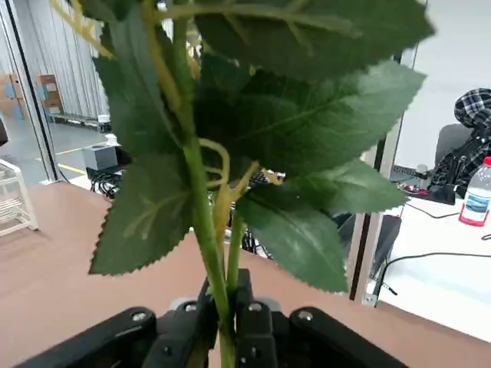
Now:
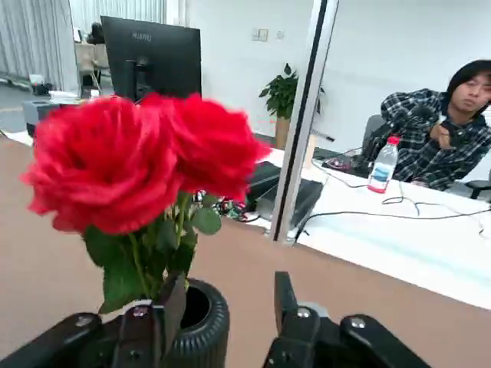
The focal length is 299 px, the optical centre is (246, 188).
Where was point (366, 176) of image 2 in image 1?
[451, 203]
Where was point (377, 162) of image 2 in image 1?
[471, 188]
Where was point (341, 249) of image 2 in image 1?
[440, 310]
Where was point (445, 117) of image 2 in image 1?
out of view
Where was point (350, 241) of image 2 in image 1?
[450, 297]
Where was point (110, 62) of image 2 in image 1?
hidden
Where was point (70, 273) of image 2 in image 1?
hidden
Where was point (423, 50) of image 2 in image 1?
out of view
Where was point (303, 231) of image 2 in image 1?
[385, 286]
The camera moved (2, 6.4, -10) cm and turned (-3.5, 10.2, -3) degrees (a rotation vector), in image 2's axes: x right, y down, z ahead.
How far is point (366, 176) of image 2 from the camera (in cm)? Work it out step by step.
Same point in image 1: (451, 203)
Lens distortion: small
Corrected for the turn = (451, 203) rotated by (3.5, -10.2, 3) degrees = (380, 192)
Disparity in y = 192 - 176 = 16 px
Pixels from centre = 192 - 188 = 4 px
Depth = (focal length · move down - pixels from centre · move ahead) / disparity = (299 · 6.4 - 4 · (-10)) / 16 = (1913.6 - (-40)) / 16 = 1953.6 / 16 = 122.1 cm
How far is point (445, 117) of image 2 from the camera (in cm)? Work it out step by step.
Same point in image 1: out of view, so can't triangulate
Estimated depth ≈ 154.3 cm
